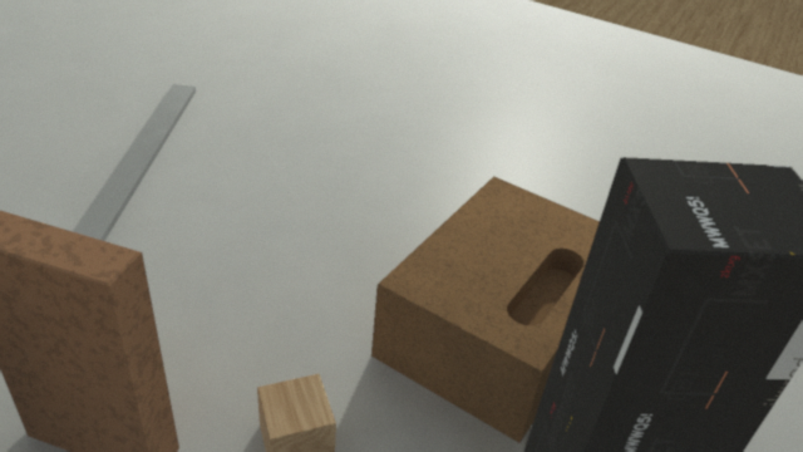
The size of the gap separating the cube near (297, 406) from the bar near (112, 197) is 15.3 centimeters.
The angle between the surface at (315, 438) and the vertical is 0°.
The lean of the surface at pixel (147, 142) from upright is 90°.
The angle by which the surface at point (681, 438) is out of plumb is 0°.
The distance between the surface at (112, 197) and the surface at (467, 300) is 26.0 centimeters.
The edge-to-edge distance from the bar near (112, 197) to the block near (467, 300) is 17.8 centimeters.
